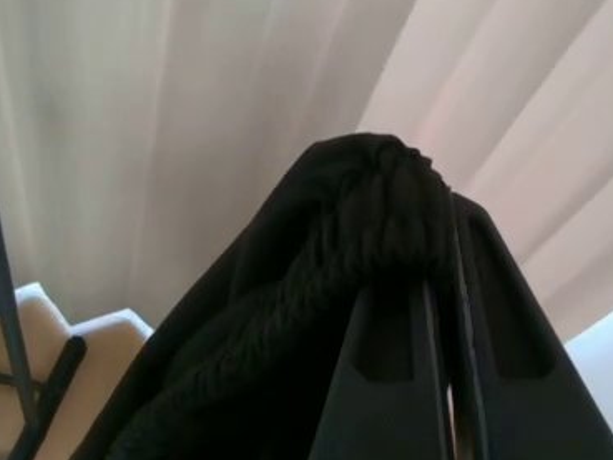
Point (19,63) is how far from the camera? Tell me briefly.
From the viewpoint of this photo, point (19,63) is 29.7 in away.

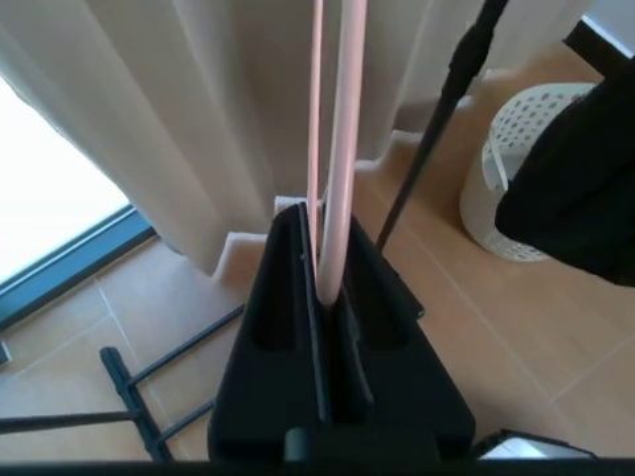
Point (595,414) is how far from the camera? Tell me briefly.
From the viewpoint of this photo, point (595,414) is 44.3 in away.

